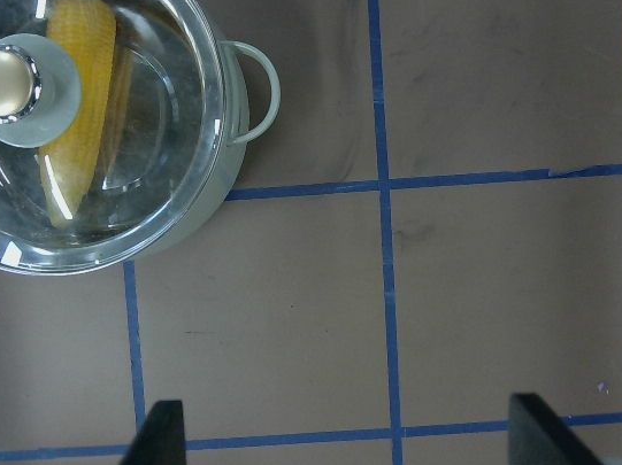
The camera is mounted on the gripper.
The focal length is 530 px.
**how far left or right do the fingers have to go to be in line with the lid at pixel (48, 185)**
left by 8.3 in

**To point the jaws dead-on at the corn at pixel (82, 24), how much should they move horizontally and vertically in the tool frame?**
left by 7.0 in / up by 6.9 in

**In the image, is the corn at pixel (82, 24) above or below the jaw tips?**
above

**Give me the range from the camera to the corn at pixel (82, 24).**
15.5 in

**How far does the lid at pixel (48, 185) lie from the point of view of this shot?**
16.4 in

